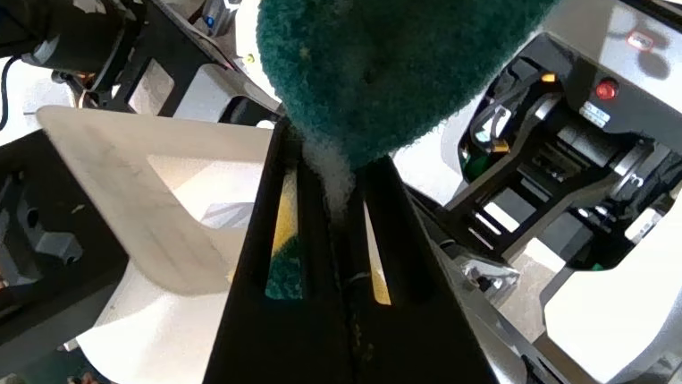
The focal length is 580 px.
Q1. I need to know: is the point at (x=31, y=165) over 50cm from the camera? (yes/no)
A1. No.

Q2. farther from camera: the point at (x=575, y=124) than the point at (x=187, y=126)? (yes/no)
A2. Yes.

Q3. Please tell me whether the point at (x=556, y=278) or the point at (x=21, y=257) is farther from the camera.
A3. The point at (x=556, y=278).

